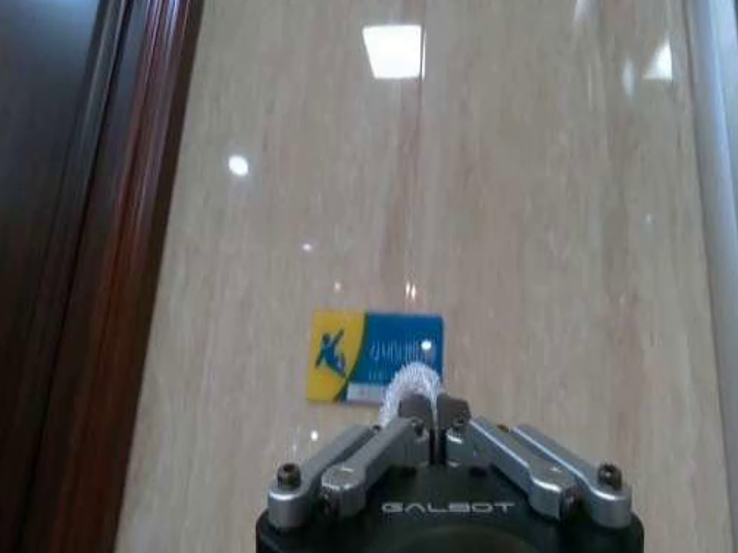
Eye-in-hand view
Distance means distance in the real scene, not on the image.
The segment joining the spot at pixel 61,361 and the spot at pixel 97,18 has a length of 13.8 inches.
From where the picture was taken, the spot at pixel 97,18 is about 26.8 inches away.
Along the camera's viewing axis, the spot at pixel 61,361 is 23.5 inches out.
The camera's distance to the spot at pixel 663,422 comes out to 15.0 inches.
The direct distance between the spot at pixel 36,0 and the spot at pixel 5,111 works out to 5.0 inches.
